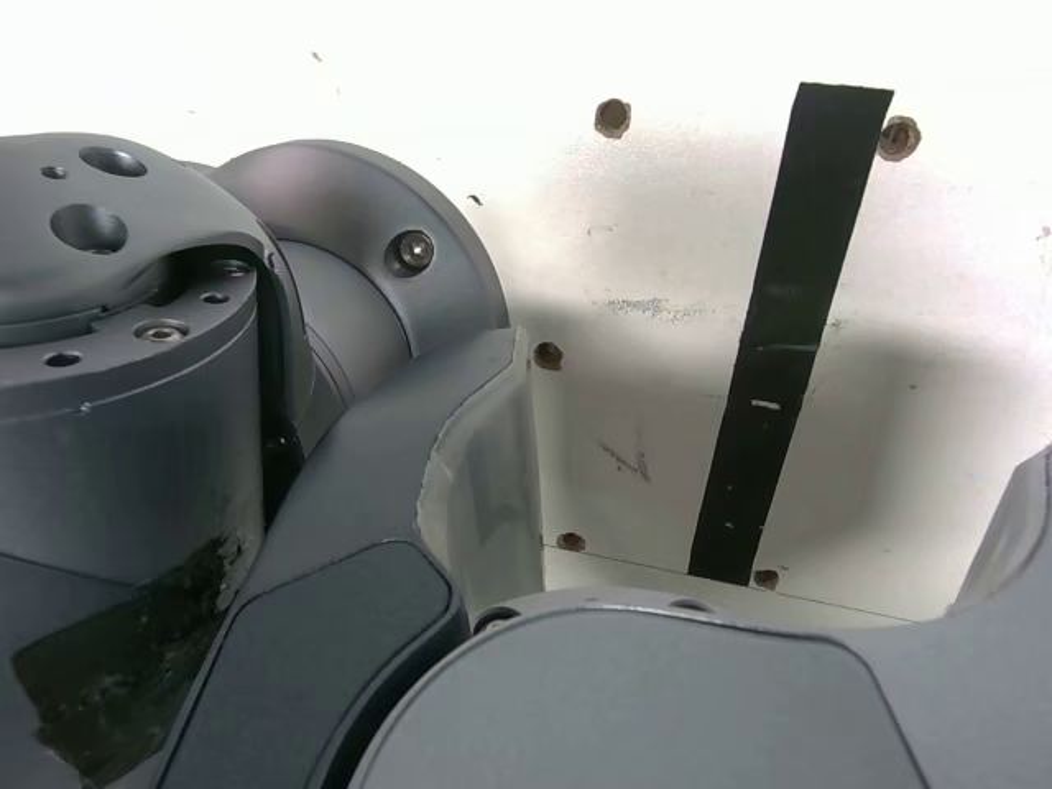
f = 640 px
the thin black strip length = 0.149 meters.
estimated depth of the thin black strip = 0.168 meters.
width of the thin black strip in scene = 0.020 meters.
